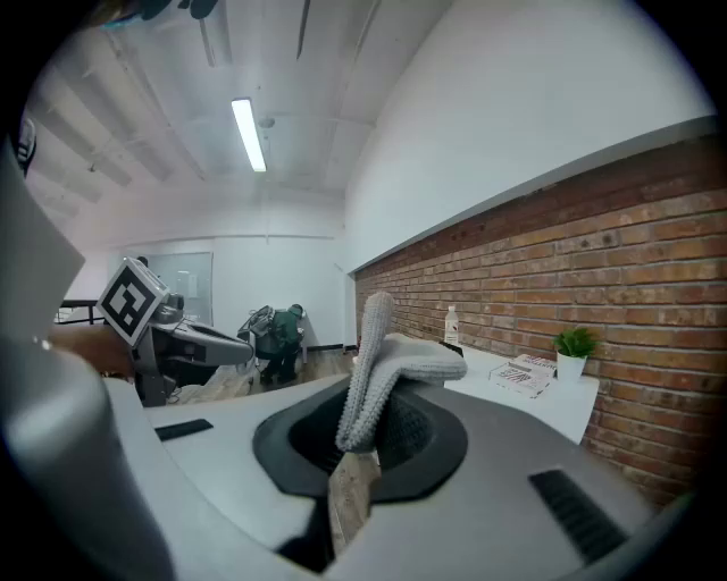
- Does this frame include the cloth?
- Yes
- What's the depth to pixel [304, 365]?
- Looking through the camera, pixel [304, 365] is about 2.4 m away.
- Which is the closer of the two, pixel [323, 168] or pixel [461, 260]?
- Between pixel [323, 168] and pixel [461, 260], the one closer to the camera is pixel [461, 260].
